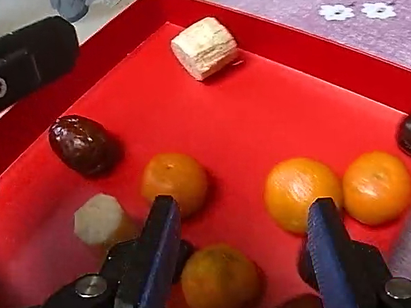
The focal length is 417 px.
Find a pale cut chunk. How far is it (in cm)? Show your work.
Pixel: (203, 48)
Edges: (190, 24), (220, 71)
Apparent span = √((220 - 190)² + (71 - 24)²) = 56 px
Physical span ≈ 3.6 cm
Depth = focal length · physical span / apparent span = 417 · 3.6 / 56 = 26.8 cm
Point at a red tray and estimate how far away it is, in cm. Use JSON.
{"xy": [302, 67], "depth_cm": 26.1}
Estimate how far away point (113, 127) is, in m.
0.262
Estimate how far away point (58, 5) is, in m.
1.977
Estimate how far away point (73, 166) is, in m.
0.226
